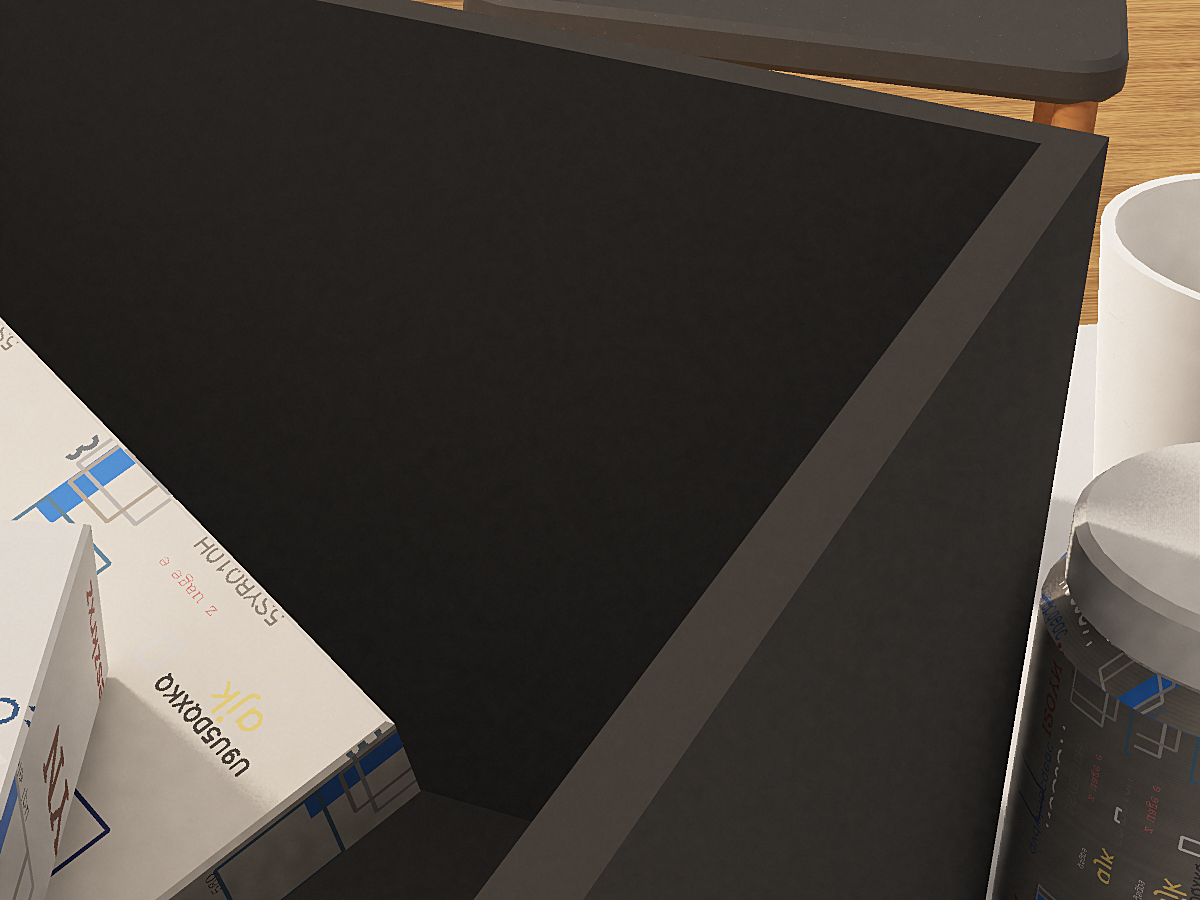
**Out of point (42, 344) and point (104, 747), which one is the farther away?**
point (42, 344)

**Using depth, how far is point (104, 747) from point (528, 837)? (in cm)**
11.8 centimetres

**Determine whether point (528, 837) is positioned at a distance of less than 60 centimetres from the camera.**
yep

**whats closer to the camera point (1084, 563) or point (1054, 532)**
point (1084, 563)

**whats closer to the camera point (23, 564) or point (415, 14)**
point (23, 564)

